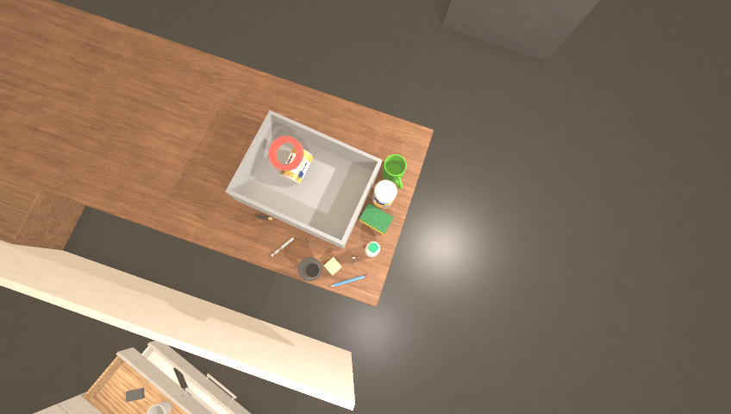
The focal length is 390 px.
Please give distance of the cup at 309,269 from the mug at 395,168. roughly 0.45 m
At what distance from the camera does the spot at pixel 517,66 appear? roughly 2.21 m
Give the depth of the sponge at 376,218 relative to the camera. roughly 1.29 m
Range to the mug at 395,168? roughly 1.36 m
Which object, the spot at pixel 192,30 or the spot at pixel 102,310, has more distance to the camera? the spot at pixel 192,30
What is the Euclidean distance between the can at 299,171 and the sponge at 376,218? roughly 0.30 m
Let me know the depth of the can at 299,171. roughly 1.27 m
